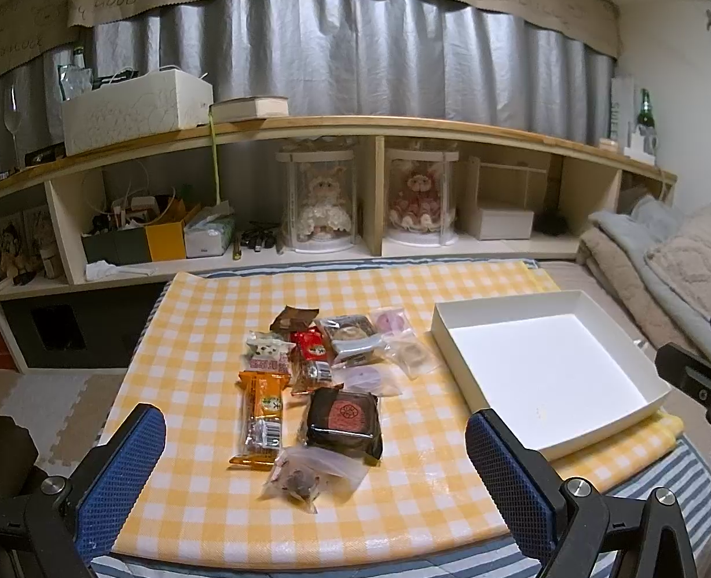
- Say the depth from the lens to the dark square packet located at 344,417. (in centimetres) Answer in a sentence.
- The estimated depth of the dark square packet located at 344,417 from the camera is 39.0 cm.
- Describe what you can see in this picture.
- Several small wrapped packets lie on a checked cloth beside an open, empty white box, with gripper jaws at the lower edges and a shelf holding dolls in clear cases and other items behind.
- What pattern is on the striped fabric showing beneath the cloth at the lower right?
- It has blue and white stripes.
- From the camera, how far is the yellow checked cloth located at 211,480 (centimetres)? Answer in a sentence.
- The z-distance from the camera to the yellow checked cloth located at 211,480 is 32.0 cm.
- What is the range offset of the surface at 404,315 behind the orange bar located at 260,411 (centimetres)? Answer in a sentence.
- Seen from the camera, the surface at 404,315 lies further off than the orange bar located at 260,411 by about 20.6 cm.
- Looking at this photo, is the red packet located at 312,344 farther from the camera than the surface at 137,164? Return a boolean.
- False
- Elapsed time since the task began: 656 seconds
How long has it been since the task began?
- 656 seconds
